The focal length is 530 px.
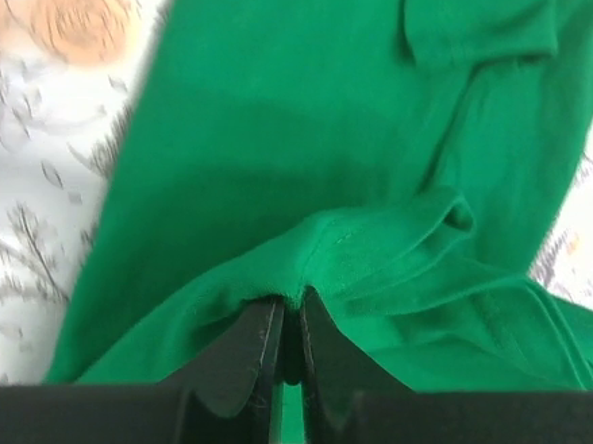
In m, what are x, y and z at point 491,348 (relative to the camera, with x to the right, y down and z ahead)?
(0.077, 0.050, 0.209)

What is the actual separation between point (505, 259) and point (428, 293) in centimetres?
13.6

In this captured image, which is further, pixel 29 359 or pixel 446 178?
pixel 446 178

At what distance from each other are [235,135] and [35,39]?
72 millimetres

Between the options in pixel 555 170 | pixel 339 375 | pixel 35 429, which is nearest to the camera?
pixel 35 429

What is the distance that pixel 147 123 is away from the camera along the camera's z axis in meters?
0.183

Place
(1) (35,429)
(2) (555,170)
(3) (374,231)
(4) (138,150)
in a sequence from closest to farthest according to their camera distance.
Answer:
(1) (35,429) → (3) (374,231) → (4) (138,150) → (2) (555,170)

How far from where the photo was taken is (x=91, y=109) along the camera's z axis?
0.175 m

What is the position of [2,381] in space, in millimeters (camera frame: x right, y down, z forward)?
(-108, 58, 191)

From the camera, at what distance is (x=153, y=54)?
0.586 feet

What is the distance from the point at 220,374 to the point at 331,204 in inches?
5.85

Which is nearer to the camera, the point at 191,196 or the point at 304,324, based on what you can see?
the point at 304,324

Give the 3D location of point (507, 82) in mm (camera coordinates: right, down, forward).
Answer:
(100, -66, 251)

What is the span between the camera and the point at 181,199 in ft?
0.643

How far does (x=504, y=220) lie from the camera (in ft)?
0.935

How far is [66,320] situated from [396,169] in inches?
5.83

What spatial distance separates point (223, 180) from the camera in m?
0.201

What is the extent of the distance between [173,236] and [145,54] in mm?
66

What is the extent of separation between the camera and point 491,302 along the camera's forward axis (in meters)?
0.197

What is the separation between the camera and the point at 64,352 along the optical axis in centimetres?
19.5

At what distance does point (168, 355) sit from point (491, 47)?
181 mm

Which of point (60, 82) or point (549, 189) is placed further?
point (549, 189)

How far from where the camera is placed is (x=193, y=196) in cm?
19.8
